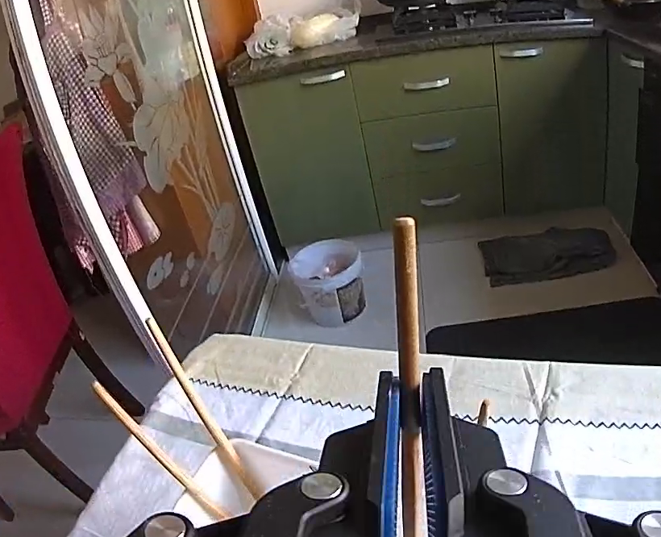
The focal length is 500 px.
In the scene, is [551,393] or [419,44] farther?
[419,44]

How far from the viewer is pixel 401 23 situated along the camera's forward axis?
5.311 feet

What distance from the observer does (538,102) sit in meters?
1.499

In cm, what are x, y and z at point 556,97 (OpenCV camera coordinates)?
(74.4, -58.3, 147.4)

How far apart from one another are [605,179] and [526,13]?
687mm

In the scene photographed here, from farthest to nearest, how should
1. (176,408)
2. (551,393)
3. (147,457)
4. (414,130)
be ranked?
(414,130) > (176,408) > (147,457) > (551,393)

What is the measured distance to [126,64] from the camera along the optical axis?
1027 mm

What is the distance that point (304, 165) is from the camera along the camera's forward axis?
5.751ft

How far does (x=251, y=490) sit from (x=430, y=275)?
155.2cm

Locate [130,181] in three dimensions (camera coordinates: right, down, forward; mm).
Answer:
(-451, -191, 1035)

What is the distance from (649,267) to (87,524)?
159.4 cm

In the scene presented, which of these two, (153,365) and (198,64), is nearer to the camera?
(198,64)

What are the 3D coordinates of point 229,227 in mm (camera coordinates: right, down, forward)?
(-325, -129, 1565)

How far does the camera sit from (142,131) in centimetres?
109.3

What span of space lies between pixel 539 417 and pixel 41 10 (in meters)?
1.005

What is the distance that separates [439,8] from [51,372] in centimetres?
171.5

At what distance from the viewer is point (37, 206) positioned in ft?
4.576

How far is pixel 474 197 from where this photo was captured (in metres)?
1.757

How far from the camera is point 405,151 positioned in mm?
1680

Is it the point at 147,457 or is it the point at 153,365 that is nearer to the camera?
the point at 147,457

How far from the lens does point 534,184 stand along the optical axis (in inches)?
66.64

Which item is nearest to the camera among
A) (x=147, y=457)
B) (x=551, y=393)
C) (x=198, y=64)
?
(x=551, y=393)
